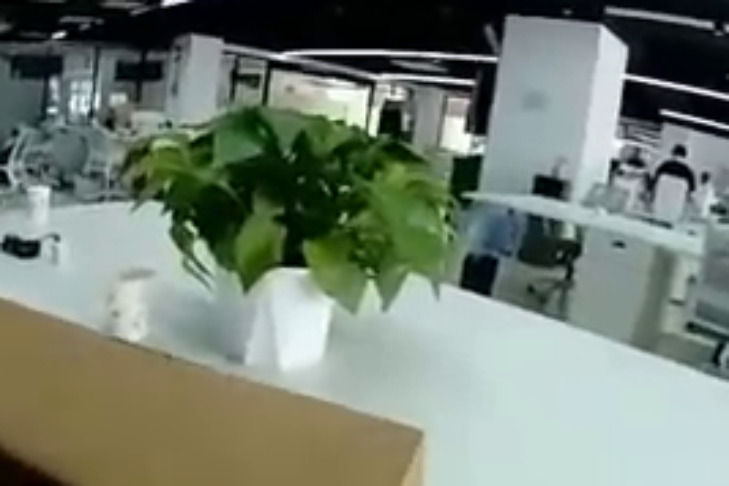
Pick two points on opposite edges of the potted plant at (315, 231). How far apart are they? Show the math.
Real size ≈ 23.9 cm
Edge pixels: (239, 109), (359, 301)
Apparent size = √((359 - 239)² + (301 - 109)²) = 226 px
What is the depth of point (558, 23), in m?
4.68
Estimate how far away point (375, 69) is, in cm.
553.1
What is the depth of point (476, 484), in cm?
49.6
